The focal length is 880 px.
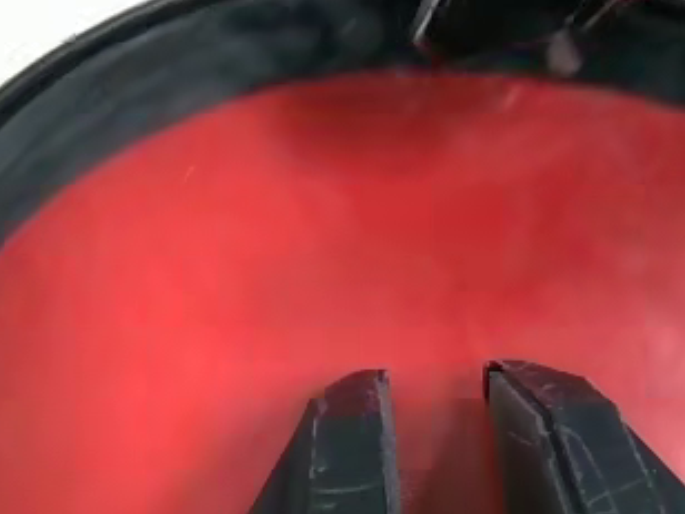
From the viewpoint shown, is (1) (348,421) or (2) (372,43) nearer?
(1) (348,421)

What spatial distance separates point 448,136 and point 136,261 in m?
0.046

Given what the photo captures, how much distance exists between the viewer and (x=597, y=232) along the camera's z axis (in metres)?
0.120

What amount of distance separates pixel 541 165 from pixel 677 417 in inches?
1.54

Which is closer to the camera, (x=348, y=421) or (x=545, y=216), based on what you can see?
(x=348, y=421)

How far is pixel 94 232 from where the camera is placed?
0.112 m

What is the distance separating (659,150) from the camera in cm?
12.6

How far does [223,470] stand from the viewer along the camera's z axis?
0.100 m

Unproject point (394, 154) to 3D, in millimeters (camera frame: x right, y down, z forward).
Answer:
(7, -14, 122)

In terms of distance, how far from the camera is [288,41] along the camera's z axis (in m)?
0.125

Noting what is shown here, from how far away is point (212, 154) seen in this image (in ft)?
0.393

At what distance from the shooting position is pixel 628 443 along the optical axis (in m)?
0.075

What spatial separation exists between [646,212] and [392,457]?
0.210ft

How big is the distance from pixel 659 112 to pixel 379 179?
0.143 feet

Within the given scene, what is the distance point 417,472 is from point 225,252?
3.7 centimetres

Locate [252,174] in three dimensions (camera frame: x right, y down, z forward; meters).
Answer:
(-0.012, -0.011, 0.119)

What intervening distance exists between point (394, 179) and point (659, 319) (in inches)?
1.58

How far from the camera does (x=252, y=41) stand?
0.123m

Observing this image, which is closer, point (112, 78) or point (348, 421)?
point (348, 421)

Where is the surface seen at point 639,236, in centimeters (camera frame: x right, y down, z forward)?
(4.1, -0.3, 12.0)

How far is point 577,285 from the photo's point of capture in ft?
0.382
